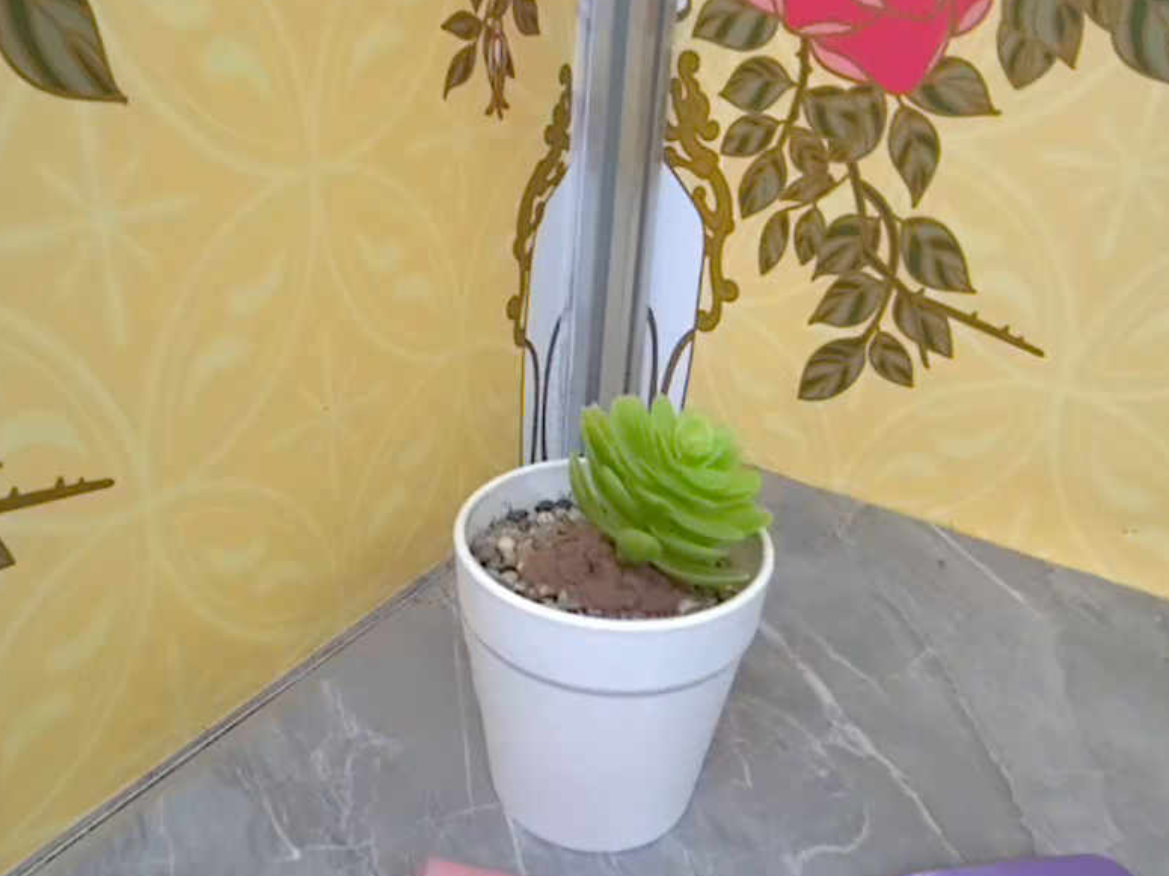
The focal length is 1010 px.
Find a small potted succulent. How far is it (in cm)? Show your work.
Pixel: (619, 557)
Endpoints: (587, 410), (663, 834)
Span in pixels = √((663 − 587)² + (834 − 410)²) = 431 px
Actual span ≈ 12.4 cm
Distance = focal length × actual span ÷ span in pixels = 1010 × 12.4 ÷ 431 = 29.1 cm
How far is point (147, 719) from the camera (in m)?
0.390
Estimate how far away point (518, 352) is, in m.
0.535
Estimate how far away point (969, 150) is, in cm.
45.5
